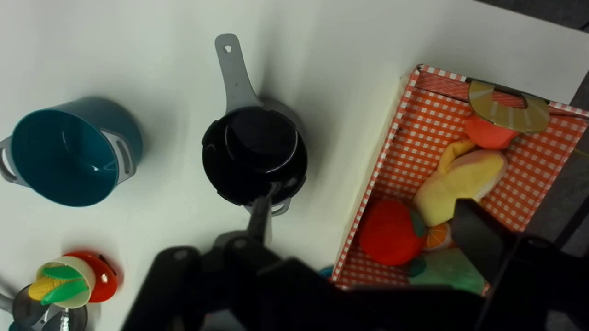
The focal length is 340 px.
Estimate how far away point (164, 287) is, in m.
0.093
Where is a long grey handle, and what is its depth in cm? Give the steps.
Position in the image: (242, 98)
Opposite edges: (229, 33), (244, 106)
Size in the image = √((244 - 229)² + (106 - 33)²) = 75 px
Actual size ≈ 7.1 cm
Distance from the camera = focal length × actual size / size in the image = 340 × 7.1 / 75 = 32.2 cm
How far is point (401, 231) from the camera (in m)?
0.389
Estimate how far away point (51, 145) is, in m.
0.414
